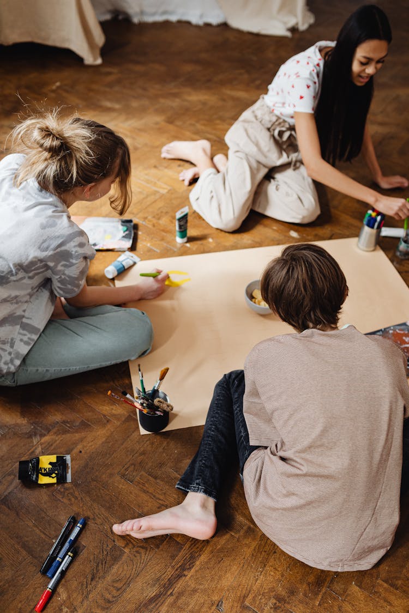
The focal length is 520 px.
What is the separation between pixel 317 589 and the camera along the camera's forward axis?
1.12m

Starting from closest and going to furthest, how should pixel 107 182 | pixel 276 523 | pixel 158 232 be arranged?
pixel 276 523 < pixel 107 182 < pixel 158 232

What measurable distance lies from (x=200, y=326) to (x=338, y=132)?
2.86 ft

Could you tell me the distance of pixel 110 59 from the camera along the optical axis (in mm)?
2879

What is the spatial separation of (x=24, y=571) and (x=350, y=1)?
3.89 metres

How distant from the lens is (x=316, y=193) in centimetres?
194

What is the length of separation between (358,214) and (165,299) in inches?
34.5

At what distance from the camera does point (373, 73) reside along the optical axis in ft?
5.45

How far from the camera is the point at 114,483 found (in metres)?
1.27

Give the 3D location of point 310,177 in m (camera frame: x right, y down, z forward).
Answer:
(0.39, -0.48, 1.93)

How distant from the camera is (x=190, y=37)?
312cm

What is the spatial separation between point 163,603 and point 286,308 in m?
0.68

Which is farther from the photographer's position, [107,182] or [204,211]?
[204,211]

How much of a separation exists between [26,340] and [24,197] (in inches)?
14.4

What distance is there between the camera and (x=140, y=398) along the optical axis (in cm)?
126

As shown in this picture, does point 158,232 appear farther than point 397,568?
Yes

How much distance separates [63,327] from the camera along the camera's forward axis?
141 cm

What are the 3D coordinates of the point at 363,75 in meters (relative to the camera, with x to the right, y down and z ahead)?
(0.51, -0.74, 1.65)

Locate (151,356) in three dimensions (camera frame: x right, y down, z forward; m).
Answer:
(-0.16, 0.14, 1.52)

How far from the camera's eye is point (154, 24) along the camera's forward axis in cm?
322

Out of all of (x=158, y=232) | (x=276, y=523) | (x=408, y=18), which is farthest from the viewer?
(x=408, y=18)

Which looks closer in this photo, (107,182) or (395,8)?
(107,182)

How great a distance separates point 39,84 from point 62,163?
68.8 inches
